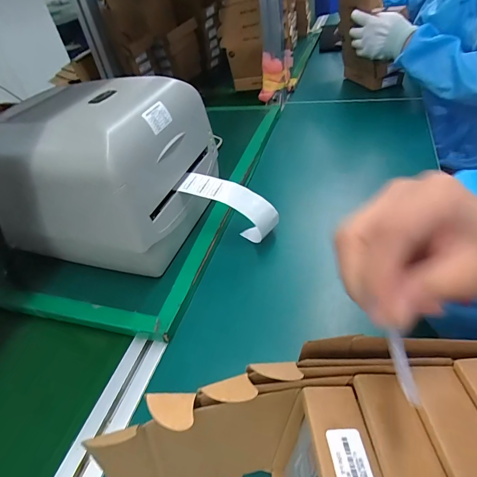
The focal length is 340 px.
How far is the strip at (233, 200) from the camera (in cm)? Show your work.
Edge pixels: (187, 173), (271, 231)
True size ≈ 12.9 cm
Size in the image = √((271 - 187)² + (231 - 173)²) = 102 px
Distance from the camera = focal length × true size / size in the image = 340 × 12.9 / 102 = 43.0 cm
